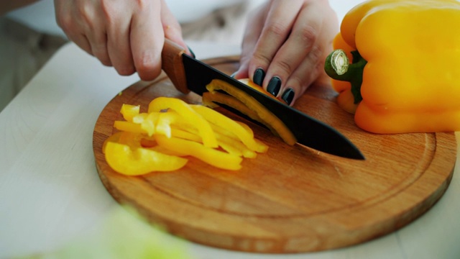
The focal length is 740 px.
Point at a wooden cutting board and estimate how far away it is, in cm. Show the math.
Location: (285, 183)
Endpoints: (101, 178), (446, 186)
Span in pixels = √((446 - 101)² + (186 - 178)²) = 345 px
True span ≈ 26.3 cm
Depth = focal length × true span / span in pixels = 740 × 26.3 / 345 = 56.4 cm
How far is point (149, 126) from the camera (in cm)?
59.0
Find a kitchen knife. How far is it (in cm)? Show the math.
Location: (291, 116)
Endpoints: (162, 55), (363, 157)
Span in pixels = √((363 - 162)² + (157 - 55)²) = 225 px
True span ≈ 18.6 cm
Depth = focal length × true span / span in pixels = 740 × 18.6 / 225 = 61.2 cm
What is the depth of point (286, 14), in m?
0.705
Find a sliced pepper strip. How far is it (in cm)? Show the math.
Location: (256, 108)
Endpoints: (214, 79), (296, 139)
Span in pixels = √((296 - 214)² + (139 - 79)²) = 102 px
True span ≈ 8.5 cm
Depth = focal length × true span / span in pixels = 740 × 8.5 / 102 = 61.7 cm
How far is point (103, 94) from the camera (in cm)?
73.5
